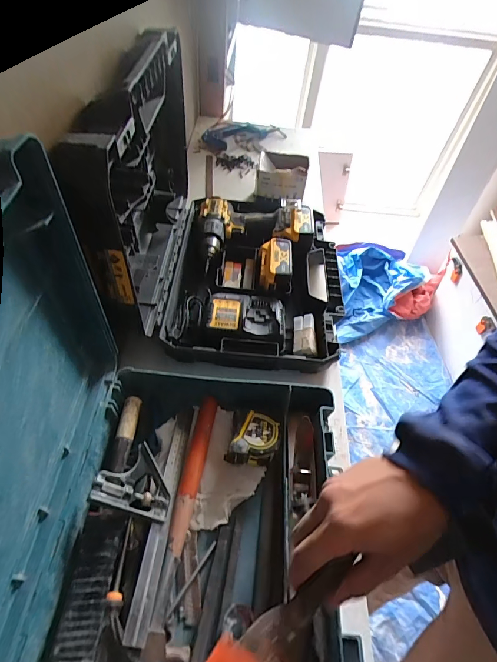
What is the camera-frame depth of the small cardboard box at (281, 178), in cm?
92.0
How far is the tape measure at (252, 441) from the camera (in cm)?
54.3
